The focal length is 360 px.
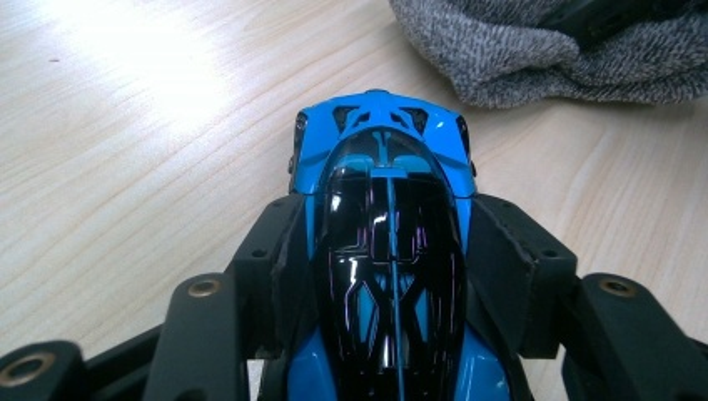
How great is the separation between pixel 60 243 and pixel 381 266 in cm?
12.4

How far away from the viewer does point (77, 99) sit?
171 mm

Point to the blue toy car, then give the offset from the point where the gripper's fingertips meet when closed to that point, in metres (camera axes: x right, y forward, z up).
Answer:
(384, 208), offset (-0.002, -0.025, 0.006)

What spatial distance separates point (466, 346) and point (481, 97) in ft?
0.404

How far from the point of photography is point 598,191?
0.158 m

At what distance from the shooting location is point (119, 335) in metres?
0.116

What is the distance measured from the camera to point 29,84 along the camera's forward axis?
17.5 cm

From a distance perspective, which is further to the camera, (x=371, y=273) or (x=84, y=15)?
(x=84, y=15)

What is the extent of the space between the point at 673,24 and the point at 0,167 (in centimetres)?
28.2

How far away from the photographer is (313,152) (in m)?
0.112

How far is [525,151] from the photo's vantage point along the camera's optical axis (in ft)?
0.553

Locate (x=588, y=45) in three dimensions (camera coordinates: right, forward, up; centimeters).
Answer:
(10.9, 16.8, 7.2)

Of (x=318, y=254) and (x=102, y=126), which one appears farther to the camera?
(x=102, y=126)

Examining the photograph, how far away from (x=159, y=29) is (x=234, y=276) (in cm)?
19.8

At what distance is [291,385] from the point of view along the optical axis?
73 millimetres

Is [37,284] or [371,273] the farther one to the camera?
[37,284]

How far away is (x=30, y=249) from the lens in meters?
0.130

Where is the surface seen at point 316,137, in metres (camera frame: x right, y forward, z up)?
(-0.012, 0.119, 0.021)
